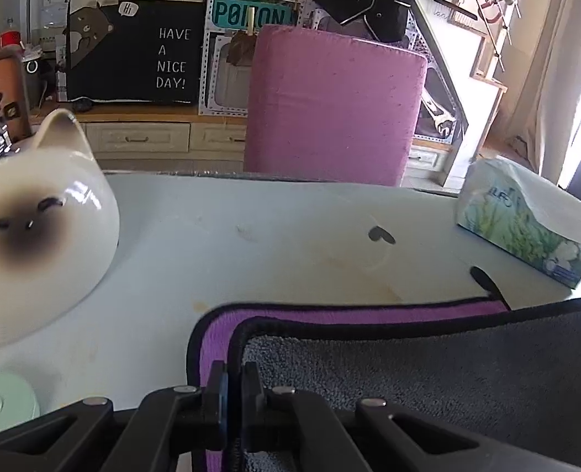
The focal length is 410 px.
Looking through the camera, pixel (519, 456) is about six centimetres away.
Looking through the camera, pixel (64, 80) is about one hundred fifty-eight centimetres away.
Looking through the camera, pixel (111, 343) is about twenty-three centimetres away.
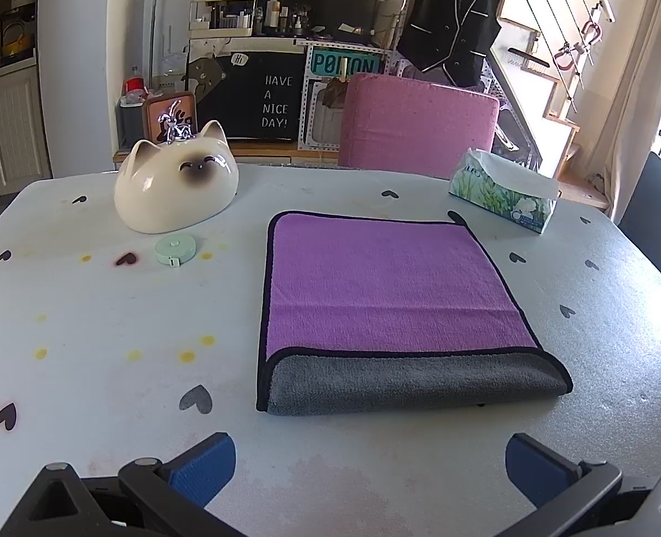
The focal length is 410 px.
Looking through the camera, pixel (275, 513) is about twenty-four centimetres away.
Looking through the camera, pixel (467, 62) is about one hundred seventy-six centimetres away.
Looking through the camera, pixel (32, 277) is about forty-one centimetres away.
